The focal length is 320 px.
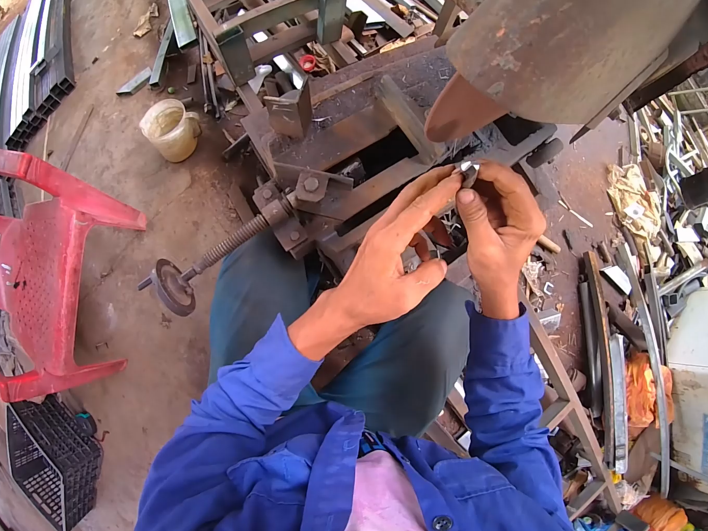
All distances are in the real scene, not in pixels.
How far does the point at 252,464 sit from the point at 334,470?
0.072m

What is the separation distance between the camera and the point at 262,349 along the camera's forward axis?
1.110ft

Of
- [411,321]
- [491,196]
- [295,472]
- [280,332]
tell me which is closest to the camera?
[295,472]

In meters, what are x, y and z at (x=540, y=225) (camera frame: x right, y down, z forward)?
(0.161, -0.034, 0.240)

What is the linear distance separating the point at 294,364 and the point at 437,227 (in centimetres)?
19.9

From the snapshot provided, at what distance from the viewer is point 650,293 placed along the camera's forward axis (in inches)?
26.32

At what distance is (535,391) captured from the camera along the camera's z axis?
31.7 cm

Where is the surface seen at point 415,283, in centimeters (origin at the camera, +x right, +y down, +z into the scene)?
(5.1, 1.5, 26.3)

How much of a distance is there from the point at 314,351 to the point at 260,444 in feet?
0.477

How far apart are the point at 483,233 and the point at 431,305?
9.99 inches

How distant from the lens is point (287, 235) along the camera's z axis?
46.7 cm

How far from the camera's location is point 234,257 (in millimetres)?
523

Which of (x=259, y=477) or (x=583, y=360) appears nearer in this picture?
(x=259, y=477)

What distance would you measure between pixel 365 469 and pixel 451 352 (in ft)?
0.899

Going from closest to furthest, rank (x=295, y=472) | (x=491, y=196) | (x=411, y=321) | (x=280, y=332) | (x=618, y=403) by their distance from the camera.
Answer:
(x=295, y=472) → (x=491, y=196) → (x=280, y=332) → (x=411, y=321) → (x=618, y=403)

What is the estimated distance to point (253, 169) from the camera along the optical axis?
33.54 inches

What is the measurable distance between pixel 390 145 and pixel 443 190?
0.424 meters

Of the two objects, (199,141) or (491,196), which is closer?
(491,196)

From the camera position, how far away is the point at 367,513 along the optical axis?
7.83 inches

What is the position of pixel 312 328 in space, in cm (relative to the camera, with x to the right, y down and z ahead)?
(-4.1, 6.1, 30.7)

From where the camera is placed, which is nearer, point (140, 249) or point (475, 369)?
point (475, 369)

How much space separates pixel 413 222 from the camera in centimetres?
25.5

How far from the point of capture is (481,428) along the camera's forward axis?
0.343 m
